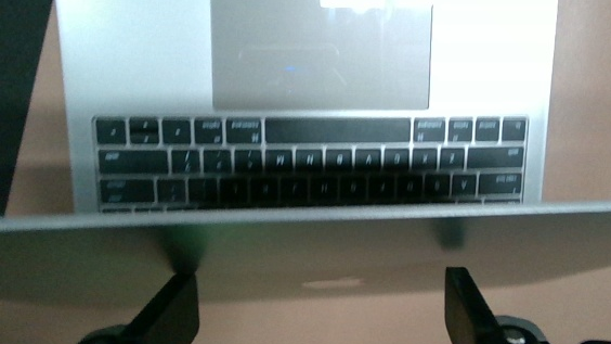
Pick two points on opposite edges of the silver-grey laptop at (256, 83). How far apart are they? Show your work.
Physical span ≈ 30.3 cm
Opposite edges: (65, 83), (549, 83)
Span in the image = 549 - 65 = 484 px
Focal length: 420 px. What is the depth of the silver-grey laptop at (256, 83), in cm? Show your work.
Depth = focal length × physical span / span in the image = 420 × 30.3 / 484 = 26.3 cm
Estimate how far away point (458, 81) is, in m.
0.27
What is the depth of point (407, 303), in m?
0.29
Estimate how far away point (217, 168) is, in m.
0.26
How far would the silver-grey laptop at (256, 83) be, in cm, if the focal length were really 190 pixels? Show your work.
Depth = focal length × physical span / span in the image = 190 × 30.3 / 484 = 11.9 cm
